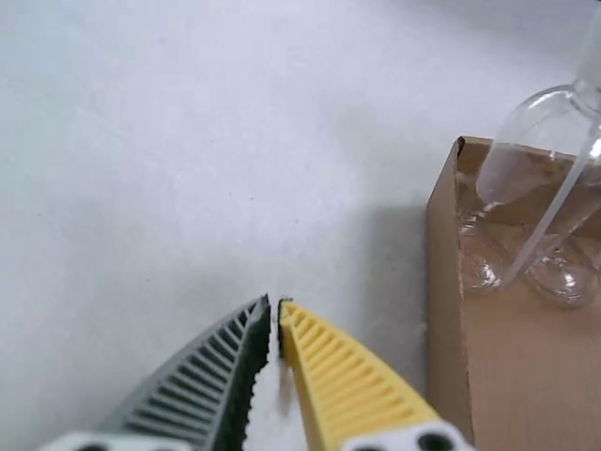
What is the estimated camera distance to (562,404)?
0.17 m

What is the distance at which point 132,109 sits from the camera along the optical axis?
0.691 ft

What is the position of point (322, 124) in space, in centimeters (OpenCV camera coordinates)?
(1.6, -5.1, 21.9)

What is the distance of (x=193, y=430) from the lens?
0.08 meters

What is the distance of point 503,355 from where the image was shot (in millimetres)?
174

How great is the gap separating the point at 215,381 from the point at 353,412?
0.099ft

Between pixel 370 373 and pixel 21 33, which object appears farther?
pixel 21 33

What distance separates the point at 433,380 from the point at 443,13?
0.22 m

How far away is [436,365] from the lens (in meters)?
0.16

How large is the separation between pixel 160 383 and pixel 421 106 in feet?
0.64

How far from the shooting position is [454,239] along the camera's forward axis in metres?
0.15

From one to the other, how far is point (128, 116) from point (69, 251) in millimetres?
72

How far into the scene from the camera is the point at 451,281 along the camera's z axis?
152mm

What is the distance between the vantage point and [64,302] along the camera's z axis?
168 mm

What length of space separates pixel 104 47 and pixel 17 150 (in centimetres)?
7.2

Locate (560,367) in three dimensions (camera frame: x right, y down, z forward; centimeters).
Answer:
(10.9, 5.9, 17.4)

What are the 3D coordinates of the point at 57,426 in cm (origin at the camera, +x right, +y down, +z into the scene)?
(-8.3, 7.1, 15.0)

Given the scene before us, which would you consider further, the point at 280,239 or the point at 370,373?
the point at 280,239

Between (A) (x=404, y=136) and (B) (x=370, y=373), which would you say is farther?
(A) (x=404, y=136)

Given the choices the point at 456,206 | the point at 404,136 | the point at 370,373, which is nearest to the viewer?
the point at 370,373

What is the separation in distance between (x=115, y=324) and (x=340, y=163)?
4.85 inches

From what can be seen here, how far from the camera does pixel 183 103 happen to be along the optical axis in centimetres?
21.5

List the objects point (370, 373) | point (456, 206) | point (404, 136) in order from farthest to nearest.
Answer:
point (404, 136) > point (456, 206) > point (370, 373)
